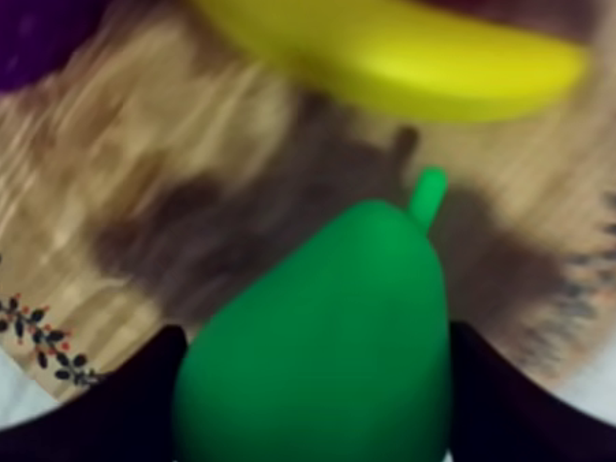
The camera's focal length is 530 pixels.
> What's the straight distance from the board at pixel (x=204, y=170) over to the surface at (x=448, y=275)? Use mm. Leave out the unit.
88
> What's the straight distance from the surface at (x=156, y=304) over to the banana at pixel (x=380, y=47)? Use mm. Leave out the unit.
119
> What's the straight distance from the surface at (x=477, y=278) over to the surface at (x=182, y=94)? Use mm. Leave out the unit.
114
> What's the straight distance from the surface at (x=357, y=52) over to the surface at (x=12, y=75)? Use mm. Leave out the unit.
105
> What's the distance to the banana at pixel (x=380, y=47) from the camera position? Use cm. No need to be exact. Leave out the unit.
12
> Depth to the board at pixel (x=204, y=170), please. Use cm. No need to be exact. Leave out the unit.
17
